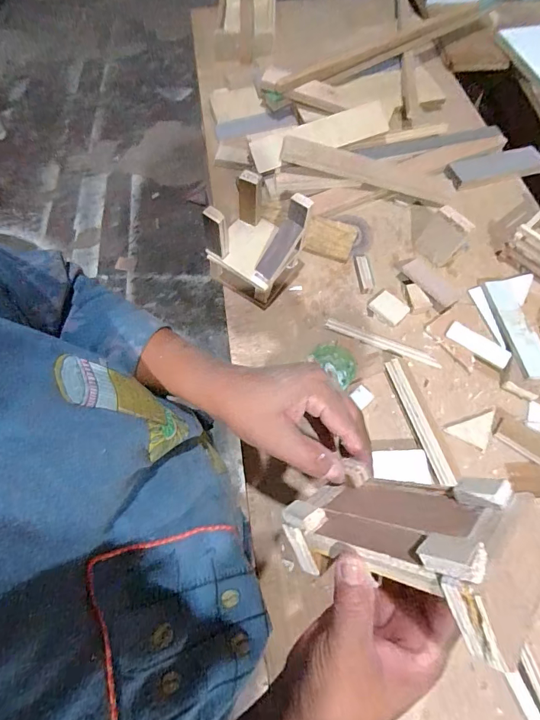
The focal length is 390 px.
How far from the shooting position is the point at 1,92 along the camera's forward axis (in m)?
1.620

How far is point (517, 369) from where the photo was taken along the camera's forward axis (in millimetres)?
522

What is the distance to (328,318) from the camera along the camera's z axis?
0.557m

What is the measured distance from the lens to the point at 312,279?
584 mm

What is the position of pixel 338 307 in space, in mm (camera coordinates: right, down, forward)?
(94, -84, 570)

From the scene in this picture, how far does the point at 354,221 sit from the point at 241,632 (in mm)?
559

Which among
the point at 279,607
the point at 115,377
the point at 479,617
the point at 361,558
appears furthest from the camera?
the point at 279,607

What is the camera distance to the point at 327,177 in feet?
2.005

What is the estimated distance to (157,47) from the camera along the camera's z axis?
5.470 feet

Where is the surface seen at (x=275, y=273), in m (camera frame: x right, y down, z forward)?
(0.002, -0.120, 0.498)

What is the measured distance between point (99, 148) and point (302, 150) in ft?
5.228

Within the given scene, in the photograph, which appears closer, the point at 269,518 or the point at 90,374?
the point at 90,374

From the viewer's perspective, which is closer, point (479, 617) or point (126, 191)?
point (479, 617)

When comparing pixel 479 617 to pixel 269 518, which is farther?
pixel 269 518

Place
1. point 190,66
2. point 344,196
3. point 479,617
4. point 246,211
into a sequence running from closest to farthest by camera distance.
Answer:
point 479,617, point 246,211, point 344,196, point 190,66

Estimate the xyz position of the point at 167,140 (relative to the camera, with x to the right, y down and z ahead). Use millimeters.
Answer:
(-503, -1072, 1704)

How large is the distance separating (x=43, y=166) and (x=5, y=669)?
6.478ft

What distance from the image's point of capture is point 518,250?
0.590m

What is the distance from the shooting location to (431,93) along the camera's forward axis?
2.279 feet

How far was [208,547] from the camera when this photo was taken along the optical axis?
0.289 meters

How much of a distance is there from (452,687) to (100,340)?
464mm

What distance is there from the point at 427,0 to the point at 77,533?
1.157 m

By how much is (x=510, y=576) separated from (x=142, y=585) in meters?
0.196
